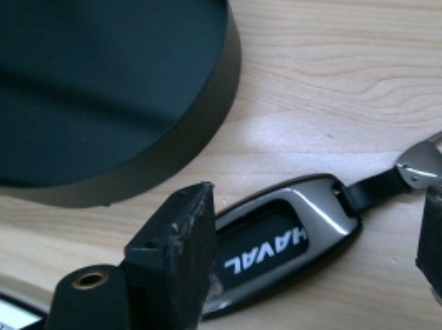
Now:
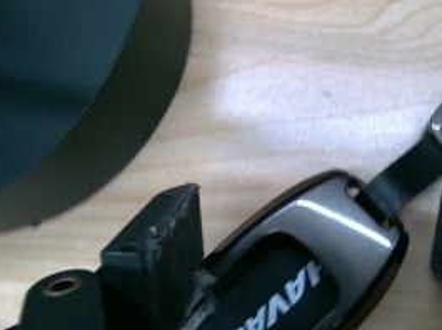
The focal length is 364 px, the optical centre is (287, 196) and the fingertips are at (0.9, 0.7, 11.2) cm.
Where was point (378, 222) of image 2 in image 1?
[346, 213]
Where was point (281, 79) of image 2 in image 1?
[298, 122]
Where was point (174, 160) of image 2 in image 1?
[217, 170]
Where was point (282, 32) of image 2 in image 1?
[303, 91]
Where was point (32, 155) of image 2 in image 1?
[112, 155]
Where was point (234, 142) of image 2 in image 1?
[261, 162]
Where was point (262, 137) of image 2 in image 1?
[282, 160]
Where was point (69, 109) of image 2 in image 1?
[145, 125]
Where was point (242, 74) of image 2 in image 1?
[272, 115]
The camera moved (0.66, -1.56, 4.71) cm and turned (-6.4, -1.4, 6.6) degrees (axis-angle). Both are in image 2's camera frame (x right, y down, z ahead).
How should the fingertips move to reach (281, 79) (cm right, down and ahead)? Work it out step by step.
Same point in image 1: (298, 122)
Lens distortion: small
With the camera's turn undone = (298, 122) rotated by (6.4, 1.4, -6.6) degrees = (296, 77)
Disparity in x = 296 - 281 = 15 px
Pixels from centre = 296 - 287 = 9 px
Depth = (focal length * move right - pixels from centre * move ahead) / disparity = (364 * 0.66 - 9 * 4.71) / 15 = (240.24 - 42.39) / 15 = 197.85 / 15 = 13.2 cm
Right of the camera = (x - centre x) * depth / focal length = (281 - 287) * 13.2 / 364 = -0.2 cm
Down from the camera = (y - centre y) * depth / focal length = (79 - 196) * 13.2 / 364 = -4.2 cm
From the fingertips = (right, down, depth) - fingertips = (-0.2, -4.2, 13.2) - (0.9, 0.7, 11.2) = (-1.1, -4.9, 2.0) cm
Between the fingers? no
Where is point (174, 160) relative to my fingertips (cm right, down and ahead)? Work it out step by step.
Same point in image 1: (217, 170)
Lens distortion: small
With the camera's turn undone = (217, 170) rotated by (6.4, 1.4, -6.6) degrees = (220, 137)
Disparity in x = 220 - 174 = 46 px
Pixels from centre = 220 - 287 = -67 px
Depth = (focal length * move right - pixels from centre * move ahead) / disparity = (364 * 0.66 - (-67) * 4.71) / 46 = (240.24 - (-315.57)) / 46 = 555.81 / 46 = 12.1 cm
Right of the camera = (x - centre x) * depth / focal length = (174 - 287) * 12.1 / 364 = -3.8 cm
Down from the camera = (y - centre y) * depth / focal length = (160 - 196) * 12.1 / 364 = -1.2 cm
From the fingertips = (right, down, depth) - fingertips = (-3.8, -1.2, 12.1) - (0.9, 0.7, 11.2) = (-4.7, -1.9, 0.9) cm
Between the fingers? maybe
